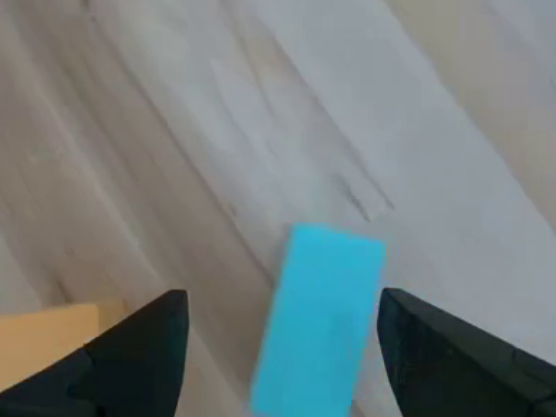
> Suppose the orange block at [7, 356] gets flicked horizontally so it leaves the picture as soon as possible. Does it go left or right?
left
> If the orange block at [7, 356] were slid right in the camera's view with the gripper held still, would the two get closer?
yes
